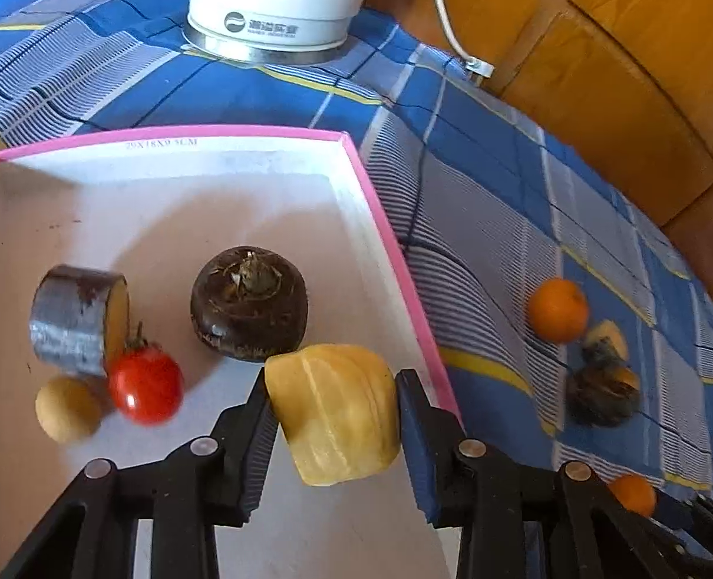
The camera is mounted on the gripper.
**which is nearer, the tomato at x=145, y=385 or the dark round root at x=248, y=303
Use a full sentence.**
Looking at the tomato at x=145, y=385 and the dark round root at x=248, y=303, what sits nearer the lens is the tomato.

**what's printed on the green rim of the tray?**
the tray's rim is actually pink, not green.

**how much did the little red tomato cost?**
i can't tell its price from a photo.

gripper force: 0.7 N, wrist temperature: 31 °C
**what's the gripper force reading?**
the gripper force is 0.7 N.

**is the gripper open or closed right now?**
partly open, around something yellow

